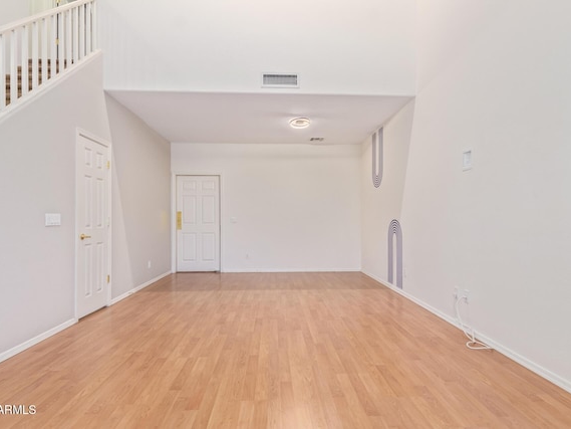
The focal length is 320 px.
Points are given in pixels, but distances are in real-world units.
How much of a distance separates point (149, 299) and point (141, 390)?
253cm

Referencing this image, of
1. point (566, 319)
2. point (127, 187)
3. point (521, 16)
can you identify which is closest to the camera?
point (566, 319)

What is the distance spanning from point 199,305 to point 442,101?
12.3 ft

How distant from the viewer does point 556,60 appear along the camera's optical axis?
2.15 meters

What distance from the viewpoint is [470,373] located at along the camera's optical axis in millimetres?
2279

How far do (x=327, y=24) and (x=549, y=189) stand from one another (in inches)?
126

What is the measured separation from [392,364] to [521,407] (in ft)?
2.60

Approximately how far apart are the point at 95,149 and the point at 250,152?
3324mm

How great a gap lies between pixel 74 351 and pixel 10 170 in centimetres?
155

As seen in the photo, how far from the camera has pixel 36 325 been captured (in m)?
2.84

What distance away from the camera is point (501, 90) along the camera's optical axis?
2662 mm

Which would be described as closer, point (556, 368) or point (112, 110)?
point (556, 368)

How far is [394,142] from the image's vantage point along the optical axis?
4904mm

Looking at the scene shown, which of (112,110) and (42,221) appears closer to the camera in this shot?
(42,221)

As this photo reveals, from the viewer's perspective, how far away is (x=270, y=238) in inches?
264

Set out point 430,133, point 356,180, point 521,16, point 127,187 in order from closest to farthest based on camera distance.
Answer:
1. point 521,16
2. point 430,133
3. point 127,187
4. point 356,180

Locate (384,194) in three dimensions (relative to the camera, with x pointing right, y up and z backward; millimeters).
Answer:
(1648, 332, -5342)

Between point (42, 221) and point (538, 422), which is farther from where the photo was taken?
point (42, 221)

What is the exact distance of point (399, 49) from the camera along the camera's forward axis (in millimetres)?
4127

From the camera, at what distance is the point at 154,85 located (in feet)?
13.1

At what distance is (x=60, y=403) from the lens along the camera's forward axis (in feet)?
6.30

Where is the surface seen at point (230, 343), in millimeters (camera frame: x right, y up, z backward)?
(-490, -1140, -2858)

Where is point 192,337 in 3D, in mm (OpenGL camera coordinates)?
(-874, -1146, -3013)
